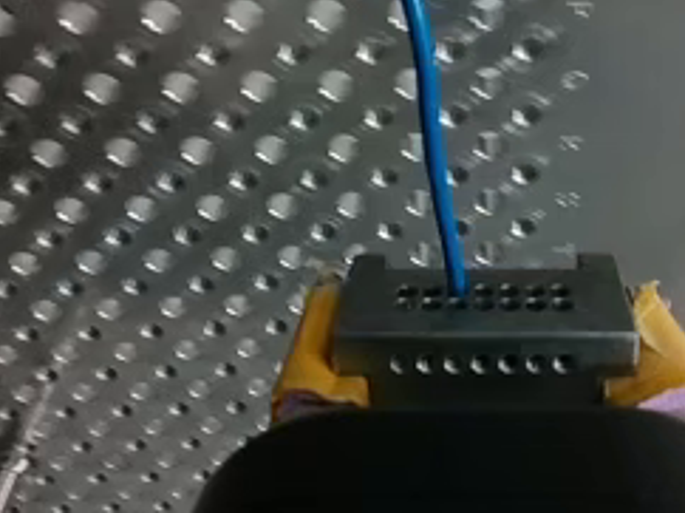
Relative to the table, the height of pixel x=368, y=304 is 11cm.
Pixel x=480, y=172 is 0cm above the table.
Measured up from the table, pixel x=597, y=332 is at 12cm.
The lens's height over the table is 19cm.
